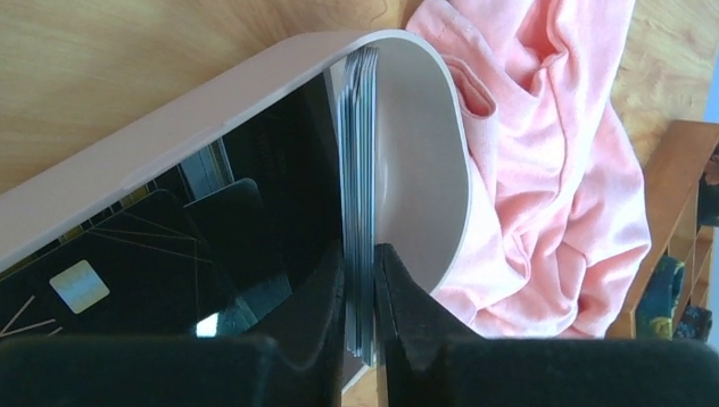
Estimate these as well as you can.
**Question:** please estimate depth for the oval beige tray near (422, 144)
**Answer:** It's roughly 0.18 m from the lens.

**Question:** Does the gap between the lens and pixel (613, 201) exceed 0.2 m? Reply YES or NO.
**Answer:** YES.

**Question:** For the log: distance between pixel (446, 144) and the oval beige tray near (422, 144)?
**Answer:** roughly 0.01 m

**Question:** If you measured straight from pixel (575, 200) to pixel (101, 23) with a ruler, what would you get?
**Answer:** Just about 0.26 m.

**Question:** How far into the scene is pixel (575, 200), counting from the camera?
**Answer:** Its depth is about 0.29 m.

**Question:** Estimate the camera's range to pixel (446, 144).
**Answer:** 0.18 m.

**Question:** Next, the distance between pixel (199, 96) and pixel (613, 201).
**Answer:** About 0.25 m, straight-line.

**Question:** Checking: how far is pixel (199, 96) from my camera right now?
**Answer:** The depth is 0.14 m.

